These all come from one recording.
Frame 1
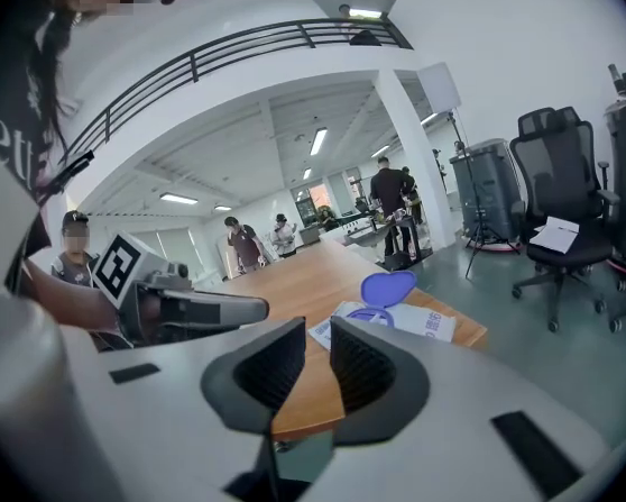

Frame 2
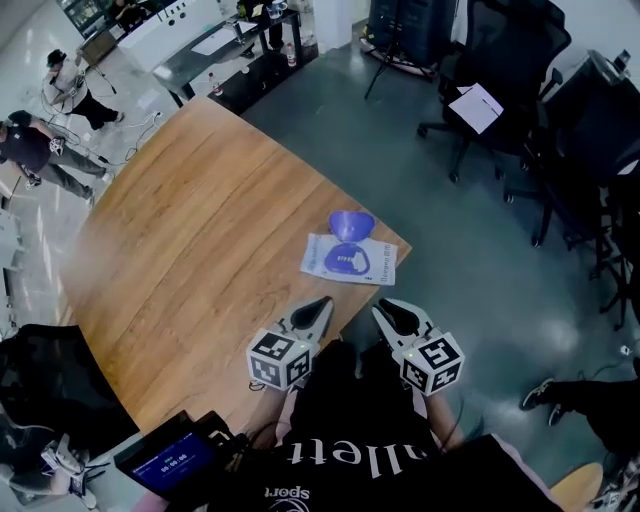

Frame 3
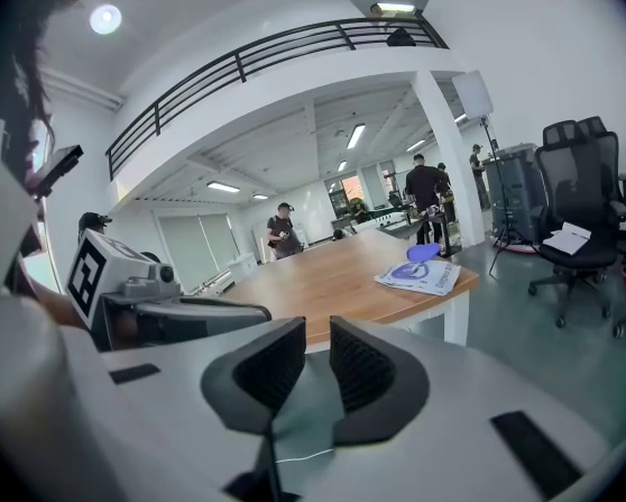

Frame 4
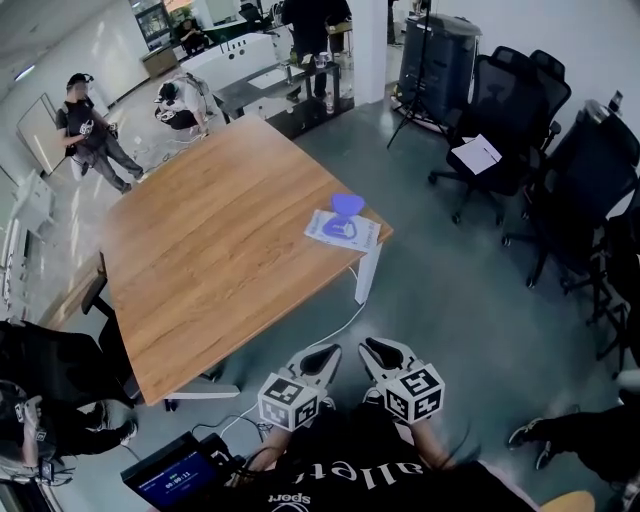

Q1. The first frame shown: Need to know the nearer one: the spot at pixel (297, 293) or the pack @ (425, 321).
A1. The pack @ (425, 321)

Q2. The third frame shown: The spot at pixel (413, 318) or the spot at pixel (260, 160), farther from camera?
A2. The spot at pixel (260, 160)

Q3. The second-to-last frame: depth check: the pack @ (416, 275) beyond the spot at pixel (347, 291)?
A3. No

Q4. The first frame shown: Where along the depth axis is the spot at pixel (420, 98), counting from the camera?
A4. ~2.53 m

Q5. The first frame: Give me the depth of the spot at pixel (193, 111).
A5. ~1.21 m

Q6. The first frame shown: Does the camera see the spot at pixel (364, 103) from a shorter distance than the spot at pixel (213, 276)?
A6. Yes

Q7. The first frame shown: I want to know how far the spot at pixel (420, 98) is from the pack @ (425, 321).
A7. ~4.76 m

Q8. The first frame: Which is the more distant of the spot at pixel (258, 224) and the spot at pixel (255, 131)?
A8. The spot at pixel (258, 224)

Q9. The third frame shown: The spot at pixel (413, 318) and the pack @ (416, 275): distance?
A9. ~0.11 m

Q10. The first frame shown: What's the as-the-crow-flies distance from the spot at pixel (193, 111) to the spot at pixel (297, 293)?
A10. ~2.09 m

